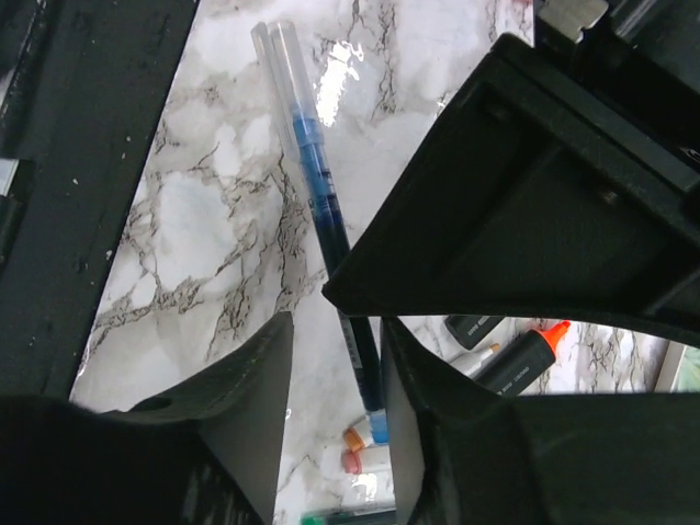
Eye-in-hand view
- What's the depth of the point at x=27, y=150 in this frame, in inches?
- 7.7 in
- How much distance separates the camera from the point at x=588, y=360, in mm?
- 305 mm
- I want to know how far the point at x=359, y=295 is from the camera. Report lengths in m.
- 0.132 m
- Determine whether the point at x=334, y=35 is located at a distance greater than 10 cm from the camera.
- yes
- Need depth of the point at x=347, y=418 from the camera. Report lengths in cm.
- 24.3 cm
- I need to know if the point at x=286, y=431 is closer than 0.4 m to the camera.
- yes
